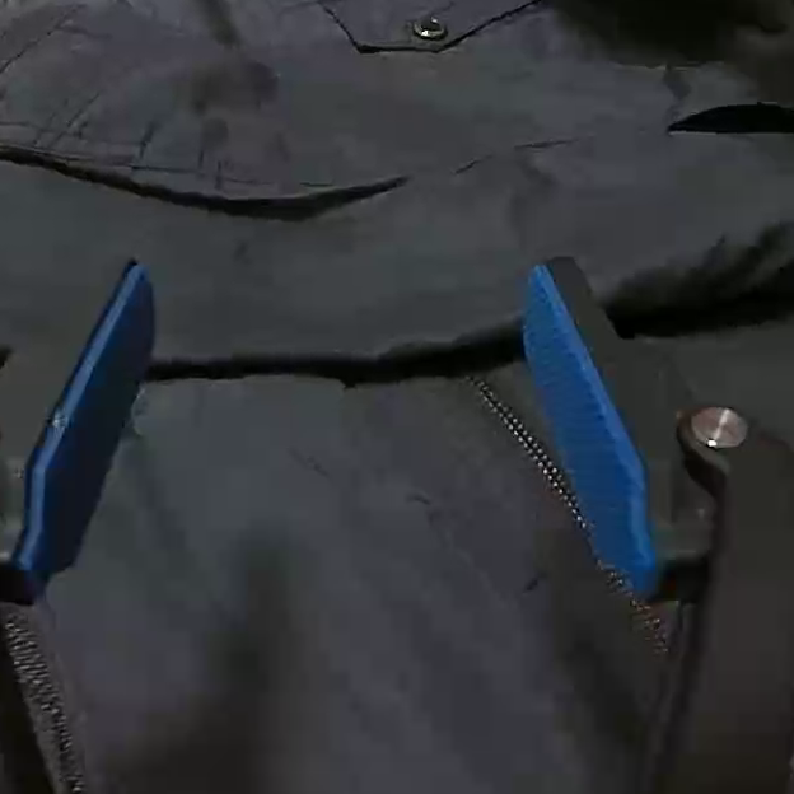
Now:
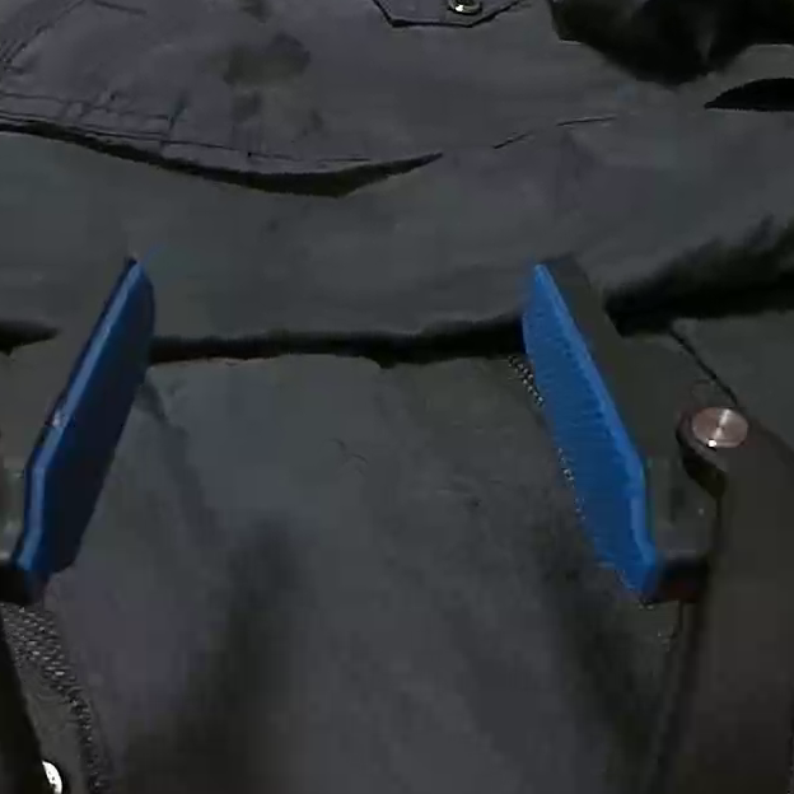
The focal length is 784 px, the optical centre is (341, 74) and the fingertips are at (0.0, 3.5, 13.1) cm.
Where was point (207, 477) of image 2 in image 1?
[173, 497]
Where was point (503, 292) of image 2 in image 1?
[466, 312]
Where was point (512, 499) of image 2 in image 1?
[474, 512]
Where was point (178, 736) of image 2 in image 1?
[152, 744]
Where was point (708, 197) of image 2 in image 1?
[668, 218]
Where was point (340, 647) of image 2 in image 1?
[312, 656]
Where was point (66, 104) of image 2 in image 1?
[40, 131]
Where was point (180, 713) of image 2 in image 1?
[153, 722]
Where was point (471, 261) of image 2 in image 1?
[434, 282]
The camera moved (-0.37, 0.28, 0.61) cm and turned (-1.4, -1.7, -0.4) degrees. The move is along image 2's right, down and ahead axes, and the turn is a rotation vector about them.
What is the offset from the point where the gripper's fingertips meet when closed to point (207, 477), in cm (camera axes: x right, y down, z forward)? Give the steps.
Same point in image 1: (173, 497)
Lens distortion: too large to triangulate
Depth ≈ 17.0 cm
Right of the camera ≈ -3.2 cm
Down from the camera ≈ 9.8 cm
Offset = (right, down, depth) - fingertips = (-3.2, 9.8, 17.0) - (0.0, 3.5, 13.1) = (-3.2, 6.3, 3.9) cm
Is that point where the fingertips would close? no
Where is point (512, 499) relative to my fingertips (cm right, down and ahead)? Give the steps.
Same point in image 1: (474, 512)
Lens distortion: too large to triangulate
Depth ≈ 16.4 cm
Right of the camera ≈ 4.1 cm
Down from the camera ≈ 10.1 cm
Offset = (right, down, depth) - fingertips = (4.1, 10.1, 16.4) - (0.0, 3.5, 13.1) = (4.1, 6.6, 3.3) cm
Is that point where the fingertips would close? no
